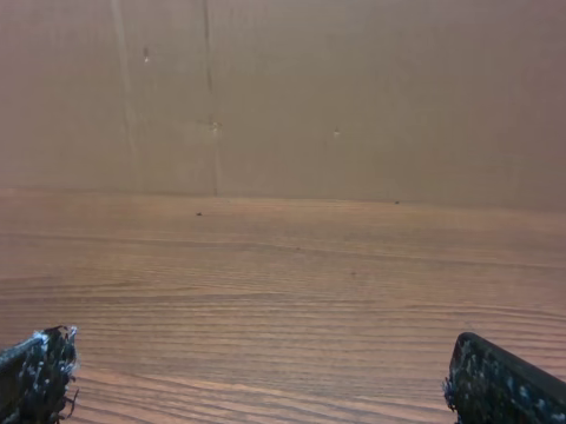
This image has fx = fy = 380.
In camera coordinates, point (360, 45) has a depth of 21 in.
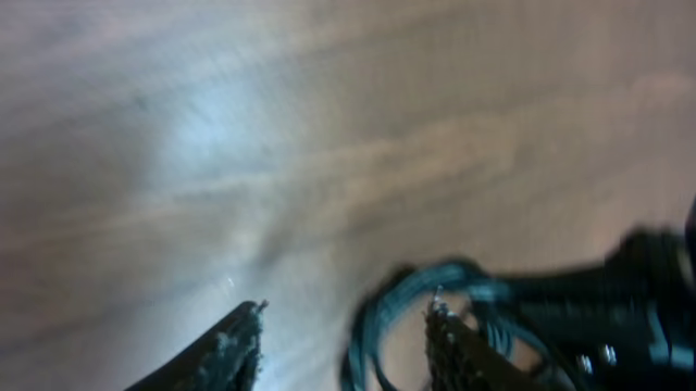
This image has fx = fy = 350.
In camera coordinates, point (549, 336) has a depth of 7 in.
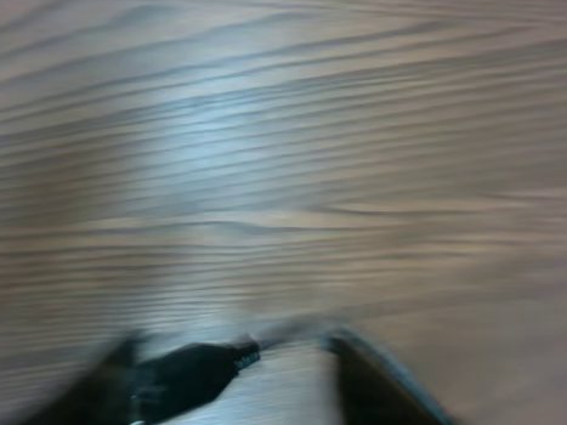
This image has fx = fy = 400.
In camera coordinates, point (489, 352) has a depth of 13 in.
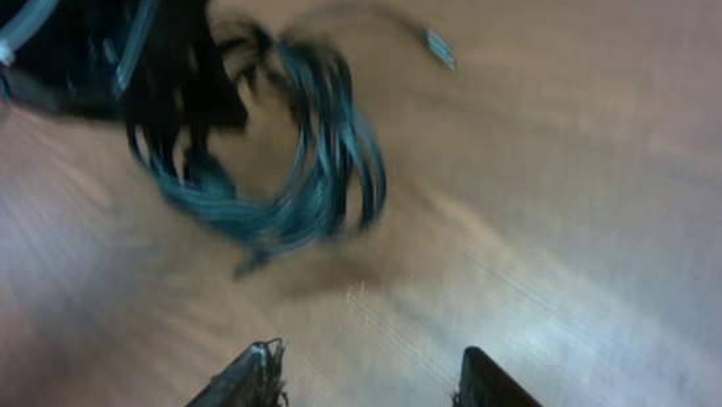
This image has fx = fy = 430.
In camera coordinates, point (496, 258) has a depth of 10 in.
